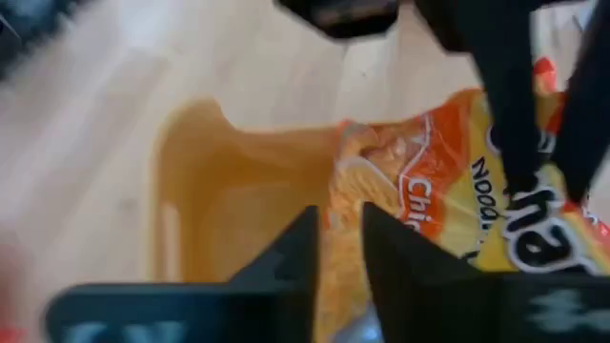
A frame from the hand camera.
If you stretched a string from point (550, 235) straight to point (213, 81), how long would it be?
Around 24.2 cm.
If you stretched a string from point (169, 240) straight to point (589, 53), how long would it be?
Around 20.6 cm.
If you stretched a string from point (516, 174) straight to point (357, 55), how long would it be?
Around 23.9 cm.
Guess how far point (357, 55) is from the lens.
Looks like 30.2 cm.
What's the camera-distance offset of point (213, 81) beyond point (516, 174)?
About 16.5 cm.
